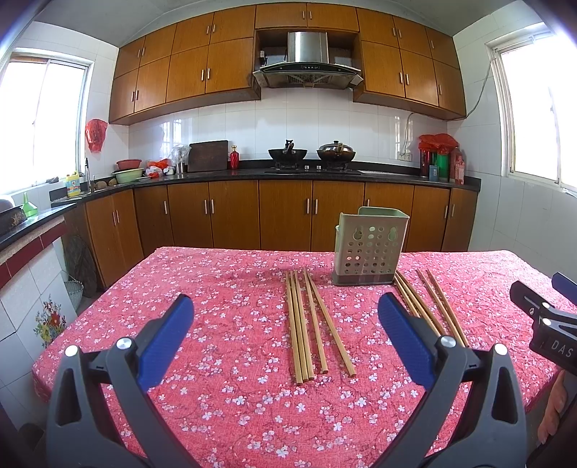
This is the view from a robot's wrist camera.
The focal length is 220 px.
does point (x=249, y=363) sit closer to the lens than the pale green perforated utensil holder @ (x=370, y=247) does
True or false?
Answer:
true
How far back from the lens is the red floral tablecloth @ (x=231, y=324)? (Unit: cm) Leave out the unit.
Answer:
29.9
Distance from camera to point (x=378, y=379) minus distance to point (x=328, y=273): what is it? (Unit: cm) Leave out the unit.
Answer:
-25.4
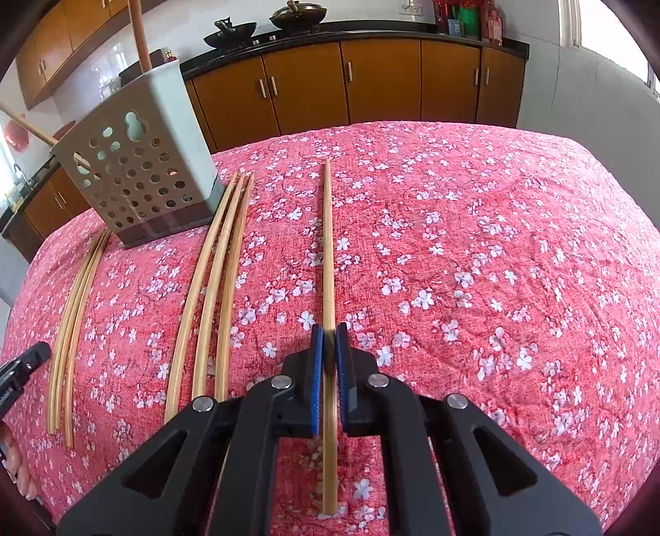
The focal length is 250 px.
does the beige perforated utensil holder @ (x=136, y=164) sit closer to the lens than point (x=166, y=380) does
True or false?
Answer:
false
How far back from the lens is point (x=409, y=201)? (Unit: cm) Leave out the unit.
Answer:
18.8
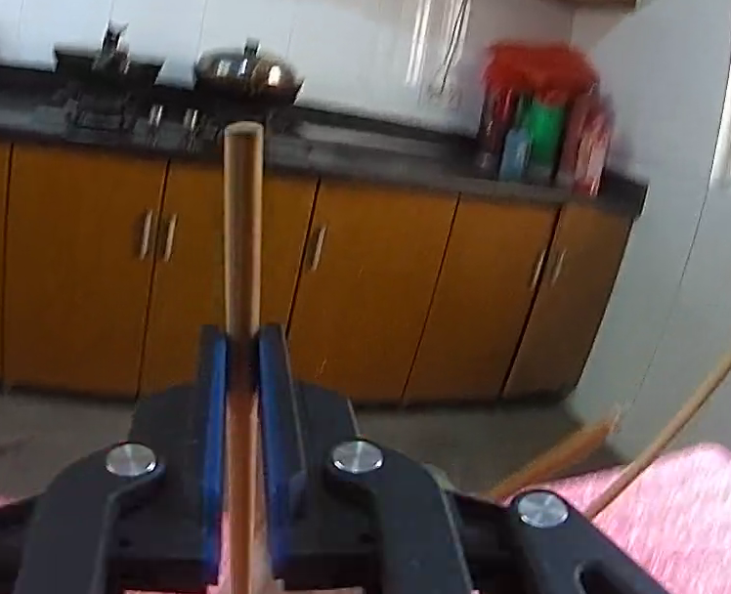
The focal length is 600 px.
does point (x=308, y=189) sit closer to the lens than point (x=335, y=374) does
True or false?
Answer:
true
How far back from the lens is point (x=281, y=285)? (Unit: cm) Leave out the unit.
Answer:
155.4
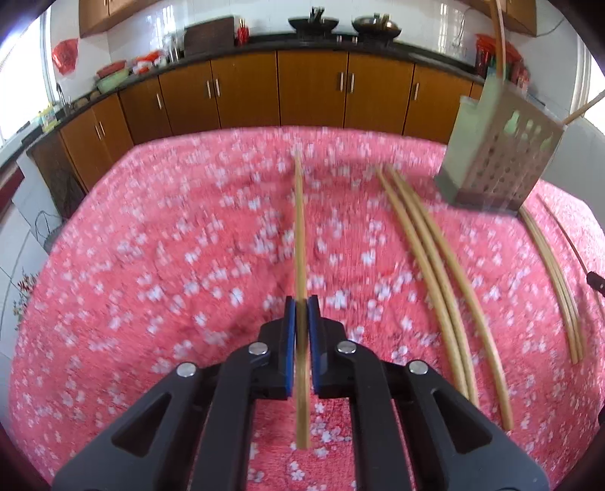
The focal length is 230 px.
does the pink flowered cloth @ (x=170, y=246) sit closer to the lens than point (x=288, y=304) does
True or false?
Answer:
false
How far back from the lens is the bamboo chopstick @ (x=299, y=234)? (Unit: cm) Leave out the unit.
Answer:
16.5
